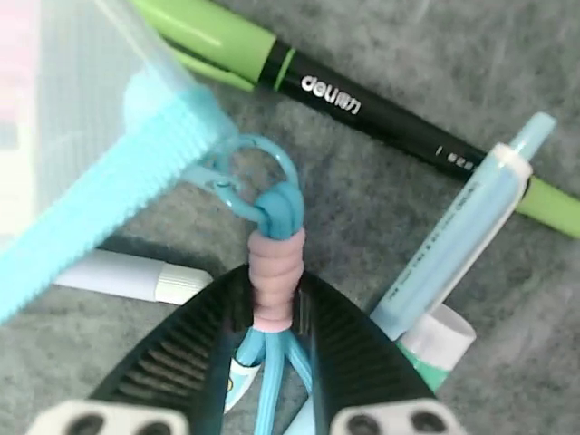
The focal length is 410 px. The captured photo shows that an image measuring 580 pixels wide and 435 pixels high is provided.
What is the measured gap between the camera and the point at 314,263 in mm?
127

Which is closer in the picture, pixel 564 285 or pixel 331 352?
pixel 331 352

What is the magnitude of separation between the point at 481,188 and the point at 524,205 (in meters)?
0.03

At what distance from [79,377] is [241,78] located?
4.55 inches

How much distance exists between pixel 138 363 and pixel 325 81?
79 millimetres

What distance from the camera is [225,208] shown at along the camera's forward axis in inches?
4.81

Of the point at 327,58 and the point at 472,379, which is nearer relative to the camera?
the point at 327,58

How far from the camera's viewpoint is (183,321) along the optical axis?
0.10 m

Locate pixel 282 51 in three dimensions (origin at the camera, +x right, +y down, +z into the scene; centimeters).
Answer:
(-0.4, -4.1, 10.1)

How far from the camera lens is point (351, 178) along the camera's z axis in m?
0.12

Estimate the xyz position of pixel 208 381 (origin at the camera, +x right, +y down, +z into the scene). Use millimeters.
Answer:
(-19, 34, 85)

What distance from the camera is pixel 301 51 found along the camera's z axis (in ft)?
0.36

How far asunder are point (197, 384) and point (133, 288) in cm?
4.7

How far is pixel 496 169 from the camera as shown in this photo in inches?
3.66

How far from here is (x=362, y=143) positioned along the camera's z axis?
0.12 m

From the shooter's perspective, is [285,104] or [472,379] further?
[472,379]

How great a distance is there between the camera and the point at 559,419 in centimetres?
14.4

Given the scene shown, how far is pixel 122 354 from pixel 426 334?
0.10m

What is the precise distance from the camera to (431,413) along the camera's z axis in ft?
0.25

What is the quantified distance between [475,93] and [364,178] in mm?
37

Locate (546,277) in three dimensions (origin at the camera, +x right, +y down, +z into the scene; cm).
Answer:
(7.7, 1.9, 12.7)
